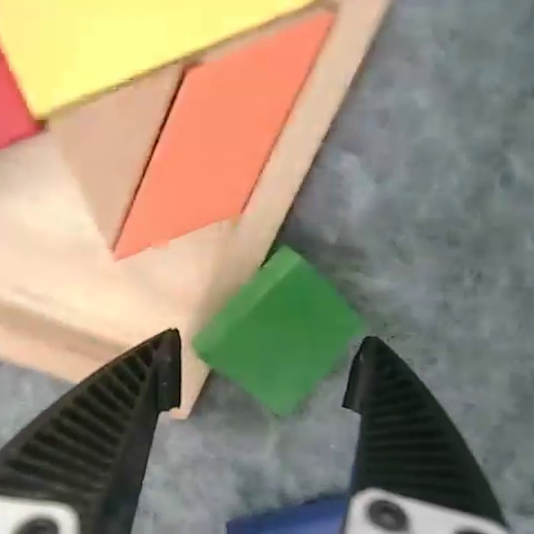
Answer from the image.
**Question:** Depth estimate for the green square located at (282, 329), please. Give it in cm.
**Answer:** 13.3 centimeters from the camera.

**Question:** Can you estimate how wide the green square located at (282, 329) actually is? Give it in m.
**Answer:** 0.035 meters or so.

